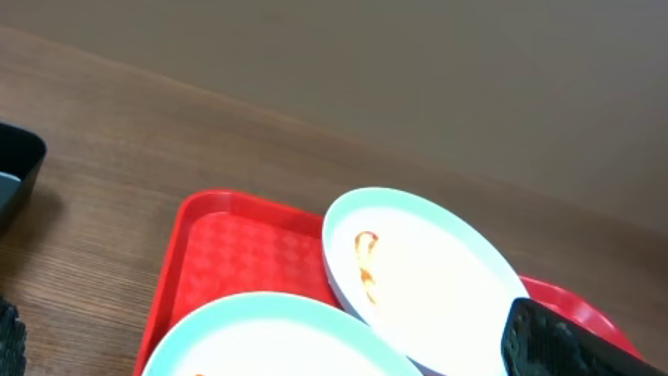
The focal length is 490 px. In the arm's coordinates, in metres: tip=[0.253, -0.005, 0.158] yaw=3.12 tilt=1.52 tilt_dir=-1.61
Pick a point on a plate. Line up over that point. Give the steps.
Plate: pixel (294, 363)
Spot straight below the gripper: below the picture
Offset right in the picture ≈ 0.079 m
Offset up in the picture ≈ 0.132 m
Picture right, in the arm's axes = (cos(yaw), sin(yaw)) = (cos(3.12), sin(3.12)) = (-1.000, 0.022)
Picture up, in the arm's axes = (-sin(yaw), cos(yaw)) = (-0.022, -1.000)
Move = offset right × picture right + offset up × picture up = 0.079 × (-1.000, 0.022) + 0.132 × (-0.022, -1.000) = (-0.082, -0.130) m
New position = tip + move = (0.253, -0.005) + (-0.082, -0.130) = (0.171, -0.135) m
Distance to move = √((-0.082)² + (-0.130)²) = 0.154 m
Lined up to begin with (within 0.02 m)? 0.154 ≥ 0.02, so no
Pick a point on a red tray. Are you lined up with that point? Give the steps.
Red tray: pixel (248, 240)
Spot straight below the gripper: below the picture
Offset right in the picture ≈ 0.045 m
Offset up in the picture ≈ 0.236 m
Picture right, in the arm's axes = (cos(yaw), sin(yaw)) = (cos(3.12), sin(3.12)) = (-1.000, 0.022)
Picture up, in the arm's axes = (-sin(yaw), cos(yaw)) = (-0.022, -1.000)
Move = offset right × picture right + offset up × picture up = 0.045 × (-1.000, 0.022) + 0.236 × (-0.022, -1.000) = (-0.050, -0.235) m
New position = tip + move = (0.253, -0.005) + (-0.050, -0.235) = (0.203, -0.240) m
Distance to move = √((-0.050)² + (-0.235)²) = 0.240 m
Lined up (within 0.02 m)? 0.240 ≥ 0.02, so no
